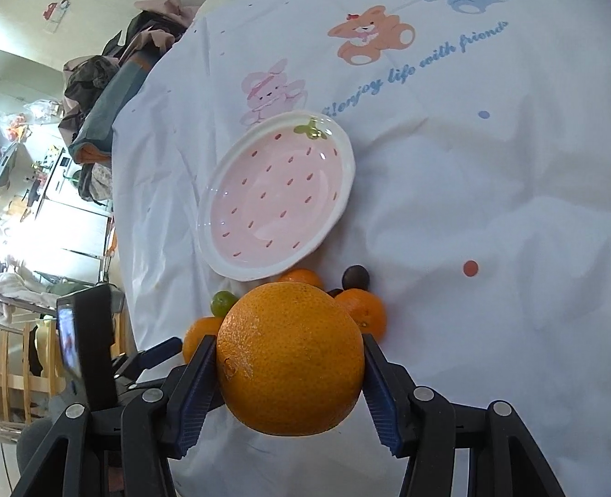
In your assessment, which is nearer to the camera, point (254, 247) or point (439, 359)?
point (439, 359)

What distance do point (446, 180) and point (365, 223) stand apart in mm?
76

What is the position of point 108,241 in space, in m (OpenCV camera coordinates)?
(-1.852, -0.098, 2.197)

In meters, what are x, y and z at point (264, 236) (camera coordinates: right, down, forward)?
(-0.043, -0.013, 0.299)

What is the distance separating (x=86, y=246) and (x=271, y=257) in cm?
262.7

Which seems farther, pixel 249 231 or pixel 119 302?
pixel 119 302

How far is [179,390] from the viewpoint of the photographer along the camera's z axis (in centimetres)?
7.0

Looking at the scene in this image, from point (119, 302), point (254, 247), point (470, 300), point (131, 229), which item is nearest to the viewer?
point (470, 300)

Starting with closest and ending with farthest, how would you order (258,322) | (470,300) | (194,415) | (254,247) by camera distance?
1. (194,415)
2. (258,322)
3. (470,300)
4. (254,247)

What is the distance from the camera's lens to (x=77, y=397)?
11.8 centimetres

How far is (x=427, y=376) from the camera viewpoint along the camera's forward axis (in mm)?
158

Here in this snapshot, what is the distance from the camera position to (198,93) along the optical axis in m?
0.474

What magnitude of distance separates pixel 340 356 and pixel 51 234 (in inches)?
109.86

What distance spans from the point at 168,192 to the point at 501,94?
18.66 inches

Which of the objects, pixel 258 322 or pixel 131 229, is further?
pixel 131 229

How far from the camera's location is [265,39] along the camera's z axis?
0.414 meters

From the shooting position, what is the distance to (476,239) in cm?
16.9

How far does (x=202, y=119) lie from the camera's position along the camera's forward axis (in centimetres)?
43.9

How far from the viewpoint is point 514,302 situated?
13.7cm

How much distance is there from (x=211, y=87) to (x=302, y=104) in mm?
247

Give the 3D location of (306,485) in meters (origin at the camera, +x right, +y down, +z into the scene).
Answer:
(0.004, 0.186, 0.165)

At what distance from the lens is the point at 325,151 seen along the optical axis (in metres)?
0.281

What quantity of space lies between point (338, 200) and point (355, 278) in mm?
72
